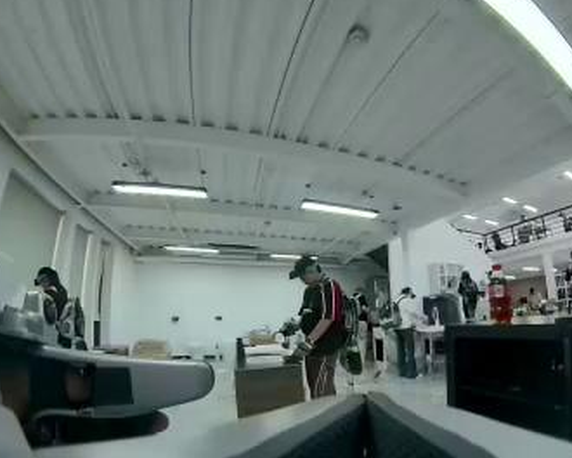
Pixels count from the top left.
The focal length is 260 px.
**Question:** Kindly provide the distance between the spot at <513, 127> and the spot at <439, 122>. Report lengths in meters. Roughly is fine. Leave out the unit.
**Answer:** 0.8

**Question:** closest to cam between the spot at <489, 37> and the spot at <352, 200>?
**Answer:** spot at <489, 37>

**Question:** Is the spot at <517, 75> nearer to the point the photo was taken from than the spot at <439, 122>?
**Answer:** yes

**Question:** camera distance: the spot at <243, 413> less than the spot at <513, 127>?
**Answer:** yes

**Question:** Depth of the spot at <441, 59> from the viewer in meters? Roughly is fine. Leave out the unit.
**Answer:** 1.6

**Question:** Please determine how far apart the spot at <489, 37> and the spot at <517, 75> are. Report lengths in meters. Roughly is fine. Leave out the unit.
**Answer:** 0.5

